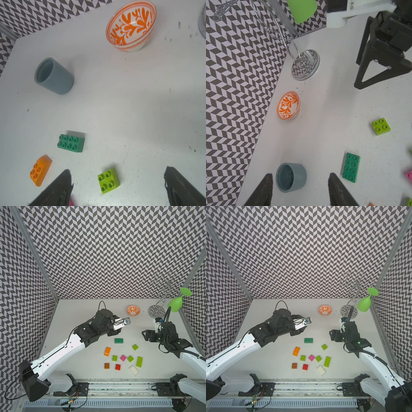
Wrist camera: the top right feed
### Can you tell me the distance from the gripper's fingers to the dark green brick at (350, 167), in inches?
About 10.7 in straight-line.

